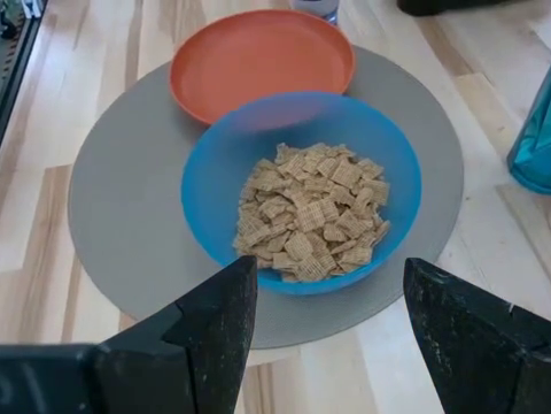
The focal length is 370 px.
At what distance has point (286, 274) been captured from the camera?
0.918ft

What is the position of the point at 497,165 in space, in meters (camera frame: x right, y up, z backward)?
(0.209, 0.039, -0.334)

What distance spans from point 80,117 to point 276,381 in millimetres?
355

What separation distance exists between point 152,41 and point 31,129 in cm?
18.4

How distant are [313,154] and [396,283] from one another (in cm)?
12.5

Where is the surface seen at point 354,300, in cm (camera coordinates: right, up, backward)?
(6.1, -7.2, -28.0)

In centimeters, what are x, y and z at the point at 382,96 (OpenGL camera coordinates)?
(11.8, 12.1, -39.7)

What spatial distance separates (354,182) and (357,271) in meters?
0.098

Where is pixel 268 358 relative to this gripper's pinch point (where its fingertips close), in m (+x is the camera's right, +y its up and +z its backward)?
(-0.023, -0.089, -0.158)

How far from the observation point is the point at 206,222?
280 mm

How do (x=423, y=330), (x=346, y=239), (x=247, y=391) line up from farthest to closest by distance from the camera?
(x=346, y=239) → (x=247, y=391) → (x=423, y=330)

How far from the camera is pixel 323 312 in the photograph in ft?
0.914

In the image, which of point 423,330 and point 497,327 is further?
point 423,330

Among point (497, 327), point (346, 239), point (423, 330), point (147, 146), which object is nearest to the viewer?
point (497, 327)

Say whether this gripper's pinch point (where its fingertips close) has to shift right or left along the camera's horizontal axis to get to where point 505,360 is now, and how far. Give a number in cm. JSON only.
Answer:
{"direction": "right", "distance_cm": 2.1}

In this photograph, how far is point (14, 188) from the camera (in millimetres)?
381

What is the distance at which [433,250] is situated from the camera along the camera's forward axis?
0.295 metres

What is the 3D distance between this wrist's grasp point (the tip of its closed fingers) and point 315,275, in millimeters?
166

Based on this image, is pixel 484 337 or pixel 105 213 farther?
pixel 105 213

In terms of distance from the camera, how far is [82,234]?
1.118 feet

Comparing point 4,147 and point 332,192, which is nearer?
point 332,192

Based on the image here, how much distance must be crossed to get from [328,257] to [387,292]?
54 millimetres

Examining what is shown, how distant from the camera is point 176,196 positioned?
1.155 ft

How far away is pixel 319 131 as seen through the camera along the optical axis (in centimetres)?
33.2

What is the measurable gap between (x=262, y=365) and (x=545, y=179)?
0.917 ft

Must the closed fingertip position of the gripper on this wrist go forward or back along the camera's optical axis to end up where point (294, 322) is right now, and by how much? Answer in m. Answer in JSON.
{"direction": "forward", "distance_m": 0.169}

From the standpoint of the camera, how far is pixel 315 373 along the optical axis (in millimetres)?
257
